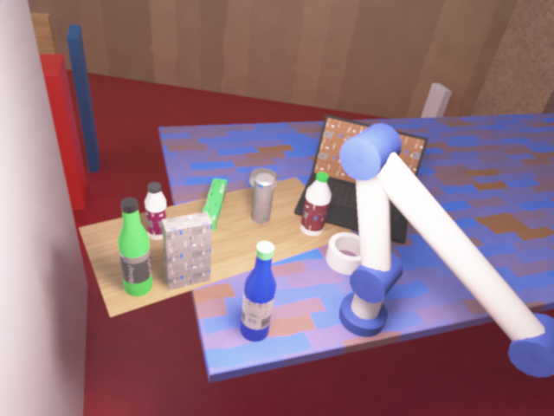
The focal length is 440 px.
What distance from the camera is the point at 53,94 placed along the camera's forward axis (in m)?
1.910

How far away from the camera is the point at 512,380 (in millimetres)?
1767

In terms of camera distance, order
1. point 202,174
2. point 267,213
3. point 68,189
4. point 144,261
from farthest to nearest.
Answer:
point 68,189 > point 202,174 > point 267,213 > point 144,261

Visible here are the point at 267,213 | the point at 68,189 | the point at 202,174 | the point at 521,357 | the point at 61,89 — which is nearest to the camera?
the point at 521,357

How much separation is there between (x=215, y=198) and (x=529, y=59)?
1.899m

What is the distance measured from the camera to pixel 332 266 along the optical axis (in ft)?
3.512

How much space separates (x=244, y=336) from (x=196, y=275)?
0.590 feet

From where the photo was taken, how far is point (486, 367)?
1.799 metres

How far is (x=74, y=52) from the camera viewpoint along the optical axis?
2.162m

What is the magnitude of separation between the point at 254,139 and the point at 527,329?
105.7 centimetres

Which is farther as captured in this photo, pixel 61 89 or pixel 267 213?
pixel 61 89

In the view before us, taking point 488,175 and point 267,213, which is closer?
point 267,213

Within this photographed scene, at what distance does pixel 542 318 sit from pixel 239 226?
2.318ft

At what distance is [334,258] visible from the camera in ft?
3.464

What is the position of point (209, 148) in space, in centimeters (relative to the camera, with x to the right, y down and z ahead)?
(-22.6, -20.0, 147.1)

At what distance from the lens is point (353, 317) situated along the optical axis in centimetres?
91.3

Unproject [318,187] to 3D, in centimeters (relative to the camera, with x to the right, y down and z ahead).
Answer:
(10.3, -5.1, 109.1)

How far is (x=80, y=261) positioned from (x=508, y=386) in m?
1.784

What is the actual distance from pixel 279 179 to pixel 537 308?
773 millimetres

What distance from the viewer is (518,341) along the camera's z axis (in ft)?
2.529

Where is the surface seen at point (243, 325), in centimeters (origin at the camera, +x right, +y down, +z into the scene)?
(-6.6, 23.3, 86.7)

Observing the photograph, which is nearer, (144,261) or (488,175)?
(144,261)

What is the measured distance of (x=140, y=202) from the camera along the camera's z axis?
241.2 centimetres
